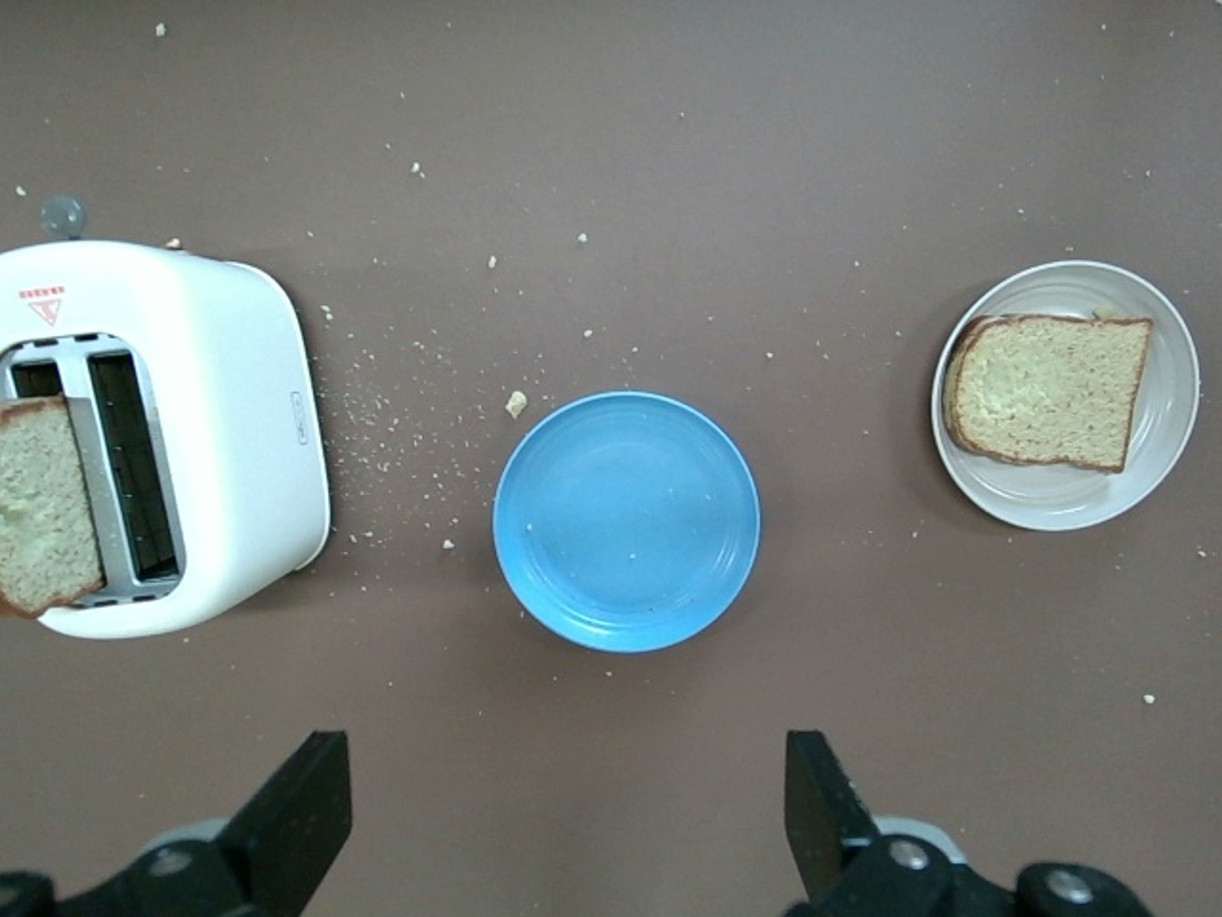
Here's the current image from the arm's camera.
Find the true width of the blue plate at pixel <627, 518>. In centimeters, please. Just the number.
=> 20.1
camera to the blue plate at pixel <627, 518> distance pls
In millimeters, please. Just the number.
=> 569
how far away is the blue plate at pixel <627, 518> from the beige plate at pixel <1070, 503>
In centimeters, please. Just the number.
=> 34.0
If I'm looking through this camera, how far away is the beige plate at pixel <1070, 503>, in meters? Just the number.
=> 0.564
